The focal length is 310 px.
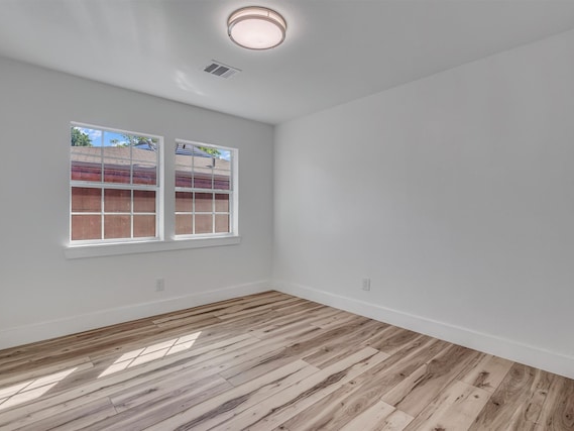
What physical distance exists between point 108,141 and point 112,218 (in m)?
0.82

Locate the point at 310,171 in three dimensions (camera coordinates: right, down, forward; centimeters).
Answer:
(31, -60, 422)

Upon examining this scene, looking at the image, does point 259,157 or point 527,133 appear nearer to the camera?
point 527,133

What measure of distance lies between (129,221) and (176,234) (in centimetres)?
55

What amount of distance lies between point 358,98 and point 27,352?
13.2 ft

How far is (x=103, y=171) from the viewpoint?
10.8ft

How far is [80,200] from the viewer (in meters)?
3.15

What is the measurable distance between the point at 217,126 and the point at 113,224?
174cm

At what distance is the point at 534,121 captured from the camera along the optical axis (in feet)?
8.05

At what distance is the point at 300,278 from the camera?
4366mm

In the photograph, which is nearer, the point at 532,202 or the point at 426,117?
the point at 532,202

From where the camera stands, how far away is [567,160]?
2.31m

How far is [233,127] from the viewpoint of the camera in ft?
14.0

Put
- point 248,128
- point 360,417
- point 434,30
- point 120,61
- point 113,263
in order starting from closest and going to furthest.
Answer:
point 360,417 → point 434,30 → point 120,61 → point 113,263 → point 248,128

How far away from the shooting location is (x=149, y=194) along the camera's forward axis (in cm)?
363

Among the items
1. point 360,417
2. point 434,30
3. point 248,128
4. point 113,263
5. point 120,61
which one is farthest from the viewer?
point 248,128

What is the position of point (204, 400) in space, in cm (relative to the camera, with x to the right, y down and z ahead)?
(-53, 118, 200)

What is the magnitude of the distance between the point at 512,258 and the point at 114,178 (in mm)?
3858

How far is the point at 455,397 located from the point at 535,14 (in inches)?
101

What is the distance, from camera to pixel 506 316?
259 cm

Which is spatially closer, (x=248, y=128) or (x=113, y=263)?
(x=113, y=263)

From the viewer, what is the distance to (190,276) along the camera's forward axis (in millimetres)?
3861

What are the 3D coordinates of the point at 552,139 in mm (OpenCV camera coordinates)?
(1987, -567, 2378)
